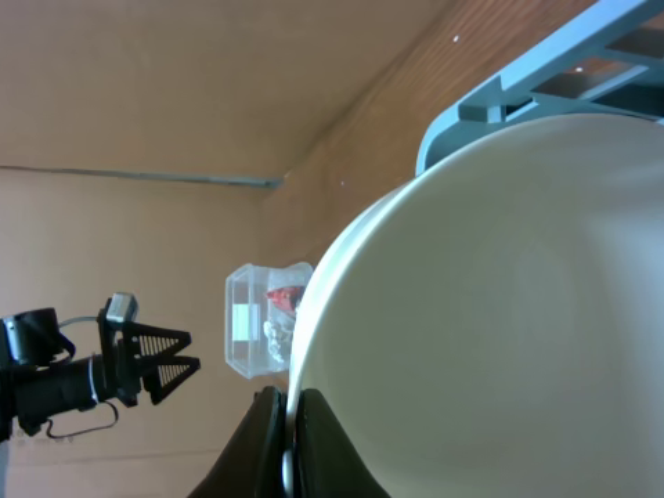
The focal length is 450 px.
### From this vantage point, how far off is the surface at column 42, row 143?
Estimated at 698 mm.

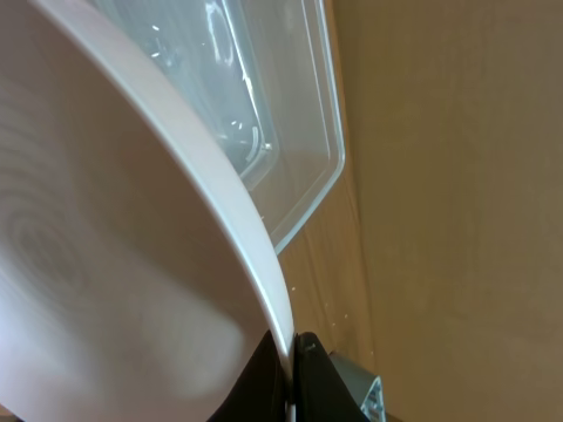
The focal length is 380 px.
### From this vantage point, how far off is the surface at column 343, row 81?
Estimated at 572 mm.

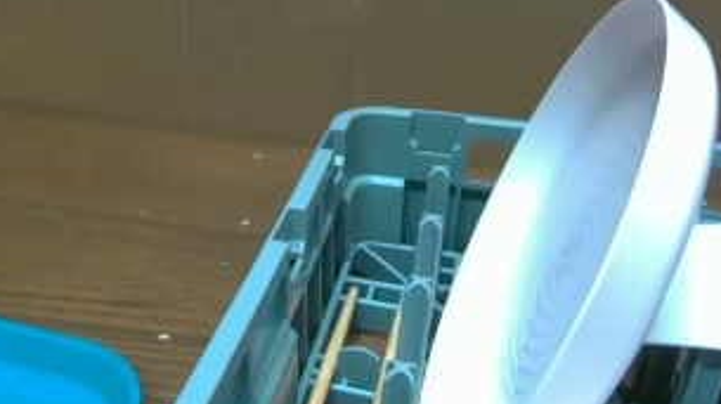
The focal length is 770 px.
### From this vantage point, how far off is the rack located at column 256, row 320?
Estimated at 270 mm.

